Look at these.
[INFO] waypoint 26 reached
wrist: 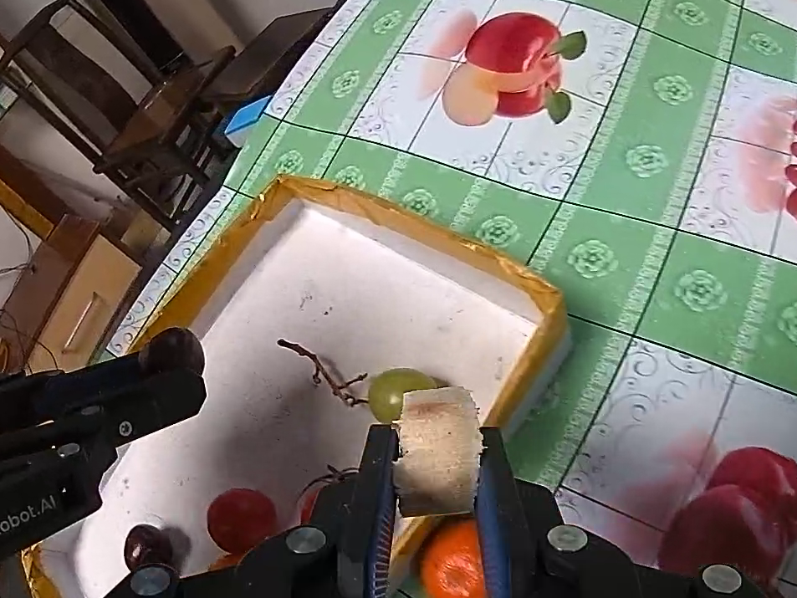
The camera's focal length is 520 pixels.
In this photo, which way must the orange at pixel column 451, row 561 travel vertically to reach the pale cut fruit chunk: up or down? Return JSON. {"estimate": "up"}
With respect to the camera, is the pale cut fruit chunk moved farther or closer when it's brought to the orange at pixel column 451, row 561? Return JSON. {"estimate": "farther"}
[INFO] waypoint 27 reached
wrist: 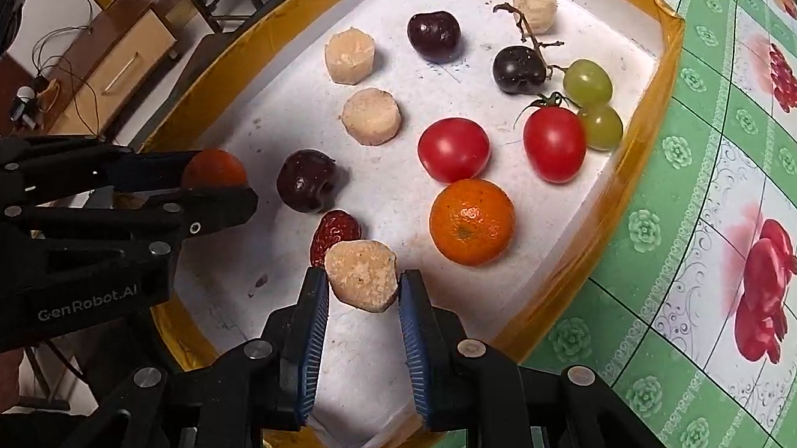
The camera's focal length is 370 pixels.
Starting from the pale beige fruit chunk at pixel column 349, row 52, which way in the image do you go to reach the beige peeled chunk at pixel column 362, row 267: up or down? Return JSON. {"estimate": "down"}
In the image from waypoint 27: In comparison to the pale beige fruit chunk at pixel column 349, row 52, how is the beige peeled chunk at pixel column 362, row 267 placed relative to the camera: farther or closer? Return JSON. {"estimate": "closer"}
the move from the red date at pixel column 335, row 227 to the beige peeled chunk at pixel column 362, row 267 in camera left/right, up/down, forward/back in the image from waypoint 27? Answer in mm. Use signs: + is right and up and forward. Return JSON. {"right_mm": 11, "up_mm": -8, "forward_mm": -43}
